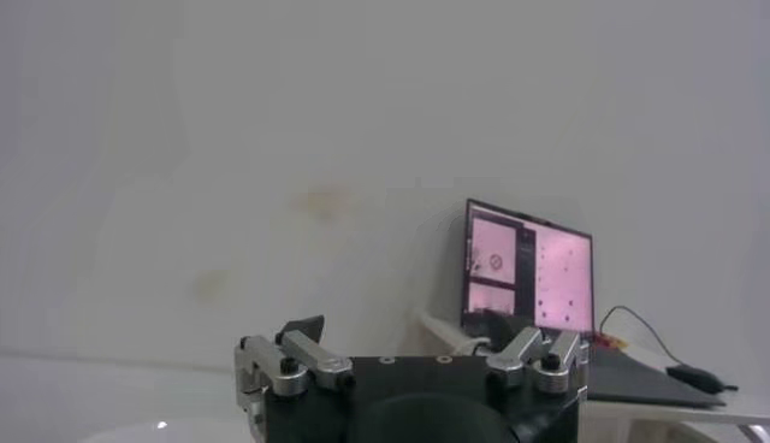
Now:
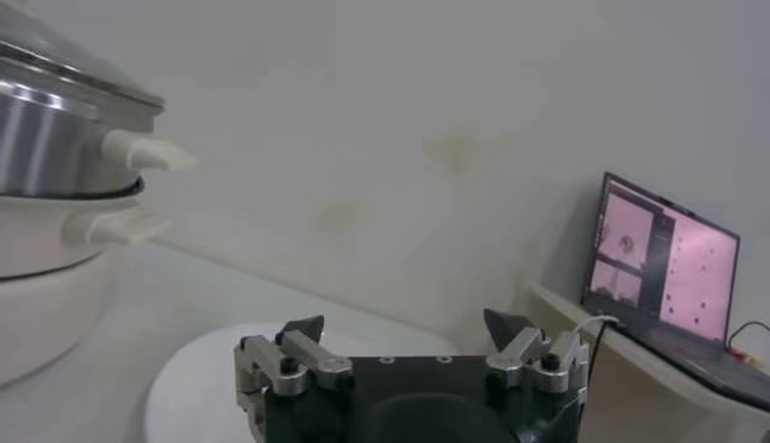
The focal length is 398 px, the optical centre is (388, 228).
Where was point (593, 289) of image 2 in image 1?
[471, 310]
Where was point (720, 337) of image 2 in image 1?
[589, 328]
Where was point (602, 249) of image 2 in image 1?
[474, 271]
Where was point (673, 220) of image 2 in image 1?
[533, 232]
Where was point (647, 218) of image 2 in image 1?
[511, 234]
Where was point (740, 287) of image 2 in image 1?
[602, 278]
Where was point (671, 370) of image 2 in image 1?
hidden
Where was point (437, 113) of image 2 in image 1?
[298, 166]
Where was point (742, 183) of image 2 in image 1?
[586, 189]
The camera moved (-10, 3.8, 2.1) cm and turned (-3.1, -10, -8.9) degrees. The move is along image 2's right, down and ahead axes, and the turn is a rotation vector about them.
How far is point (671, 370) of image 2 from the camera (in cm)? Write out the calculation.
In image 1: hidden, so can't triangulate
Depth by eye ~ 46.7 cm
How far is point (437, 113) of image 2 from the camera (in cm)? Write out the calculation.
In image 1: (298, 166)
Lens distortion: small
With the camera's turn undone = (298, 166) rotated by (3.1, 10, 8.9) degrees = (380, 138)
Disparity in x = 380 - 437 = -57 px
Pixels from centre = 380 - 388 = -8 px
Depth = (focal length * move right - pixels from centre * move ahead) / disparity = (398 * (-10) - (-8) * 2.1) / (-57) = (-3980 - (-16.8)) / (-57) = -3963.2 / (-57) = 69.5 cm
